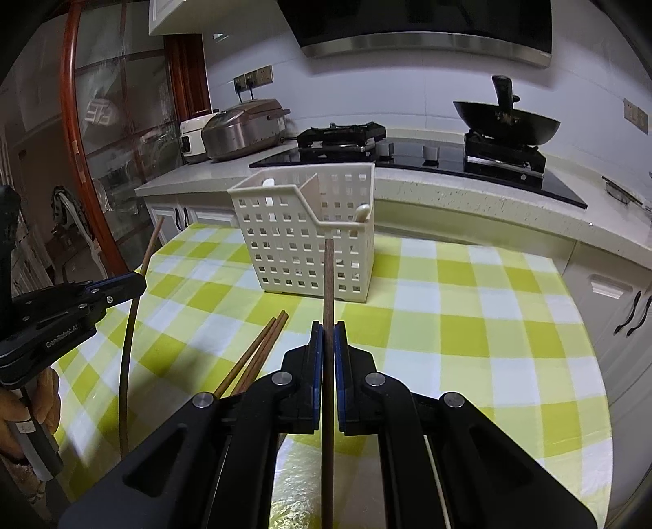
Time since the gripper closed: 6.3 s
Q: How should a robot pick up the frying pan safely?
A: By its handle, keeping it level.
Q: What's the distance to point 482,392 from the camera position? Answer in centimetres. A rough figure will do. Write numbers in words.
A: eighteen centimetres
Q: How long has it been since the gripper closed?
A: It has been 6.3 seconds since the gripper closed.
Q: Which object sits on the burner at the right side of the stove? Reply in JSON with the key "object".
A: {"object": "black frying pan"}
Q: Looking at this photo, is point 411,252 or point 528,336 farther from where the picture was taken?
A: point 411,252
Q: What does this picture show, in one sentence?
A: A robot gripper holds a brown stick upright over a table with a checkered cloth, with a perforated basket on the table and a kitchen counter and stove behind it.
